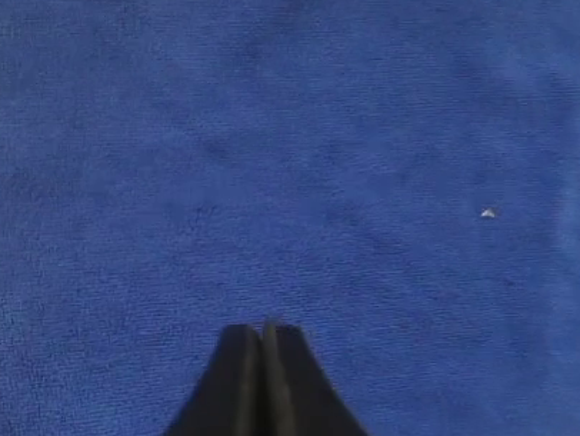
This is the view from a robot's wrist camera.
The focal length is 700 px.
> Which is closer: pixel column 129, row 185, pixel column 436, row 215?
pixel column 129, row 185
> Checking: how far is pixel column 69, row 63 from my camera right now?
0.218 metres
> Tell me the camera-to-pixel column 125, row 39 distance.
0.224 metres
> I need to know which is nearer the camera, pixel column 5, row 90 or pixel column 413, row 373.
pixel column 5, row 90
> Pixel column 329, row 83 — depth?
0.246 metres
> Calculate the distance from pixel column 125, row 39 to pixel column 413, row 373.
0.149 metres
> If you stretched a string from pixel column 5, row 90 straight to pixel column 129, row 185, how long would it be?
0.047 metres
